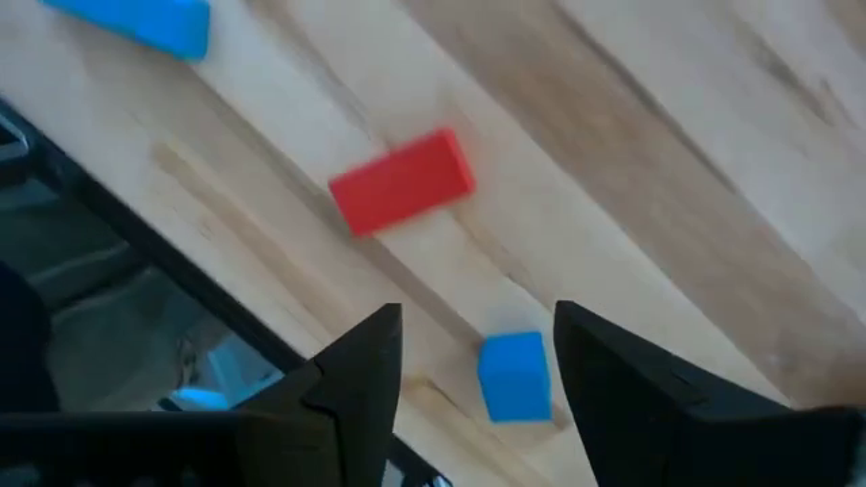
Nudge the smooth blue cube at pixel (512,363) a little leftward in the picture: are the blue bar block at pixel (167,25) and the smooth blue cube at pixel (512,363) then further apart or closer together?
Closer together
To shift a digital zoom from framing the smooth blue cube at pixel (512,363) to framing the blue bar block at pixel (167,25), which horizontal direction must the view pan in the image, left or right?
Left
Suppose the picture is drawn on a screen starting at its bottom row. Which shows up first, the smooth blue cube at pixel (512,363) or the red block at pixel (420,177)?
The smooth blue cube
